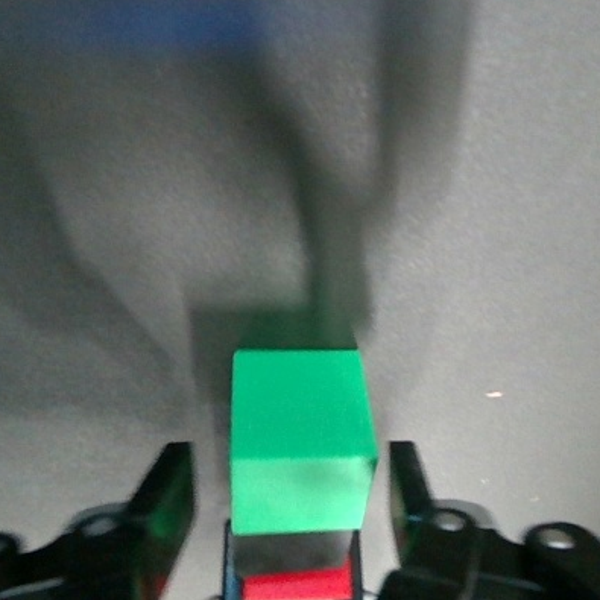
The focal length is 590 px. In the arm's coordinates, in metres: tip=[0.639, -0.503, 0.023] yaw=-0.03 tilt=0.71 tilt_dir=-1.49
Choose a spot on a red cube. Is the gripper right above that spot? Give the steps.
Red cube: at (293, 590)
Where the gripper would land: (291, 498)
Offset right in the image ~ -0.002 m
Offset up in the image ~ -0.027 m
Image right, in the arm's axes = (cos(yaw), sin(yaw)) = (cos(-0.03), sin(-0.03)) = (1.000, -0.030)
Image up, in the arm's axes = (-sin(yaw), cos(yaw)) = (0.030, 1.000)
Move = offset right * image right + offset up * image up = -0.002 * (1.000, -0.030) + (-0.027) * (0.030, 1.000) = (-0.003, -0.027) m
Target = tip + move = (0.639, -0.503) + (-0.003, -0.027) = (0.636, -0.530) m
Length of the move = sqrt((-0.003)**2 + (-0.027)**2) = 0.027 m
Lined up (within 0.02 m)? 0.027 >= 0.02, so no
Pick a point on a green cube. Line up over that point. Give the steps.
Green cube: at (301, 427)
Where the gripper would land: (291, 498)
Offset right in the image ~ 0.005 m
Offset up in the image ~ 0.037 m
Image right, in the arm's axes = (cos(yaw), sin(yaw)) = (cos(-0.03), sin(-0.03)) = (1.000, -0.030)
Image up, in the arm's axes = (-sin(yaw), cos(yaw)) = (0.030, 1.000)
Move = offset right * image right + offset up * image up = 0.005 * (1.000, -0.030) + 0.037 * (0.030, 1.000) = (0.006, 0.037) m
Target = tip + move = (0.639, -0.503) + (0.006, 0.037) = (0.645, -0.466) m
Length of the move = sqrt(0.006**2 + 0.037**2) = 0.037 m
Lined up already (within 0.02 m)? 0.037 >= 0.02, so no
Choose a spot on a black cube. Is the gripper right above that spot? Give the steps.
Black cube: at (293, 555)
Where the gripper would land: (291, 498)
Offset right in the image ~ -0.001 m
Offset up in the image ~ -0.012 m
Image right, in the arm's axes = (cos(yaw), sin(yaw)) = (cos(-0.03), sin(-0.03)) = (1.000, -0.030)
Image up, in the arm's axes = (-sin(yaw), cos(yaw)) = (0.030, 1.000)
Move = offset right * image right + offset up * image up = -0.001 * (1.000, -0.030) + (-0.012) * (0.030, 1.000) = (-0.001, -0.012) m
Target = tip + move = (0.639, -0.503) + (-0.001, -0.012) = (0.638, -0.515) m
Length of the move = sqrt((-0.001)**2 + (-0.012)**2) = 0.012 m
Lined up (within 0.02 m)? 0.012 < 0.02, so yes
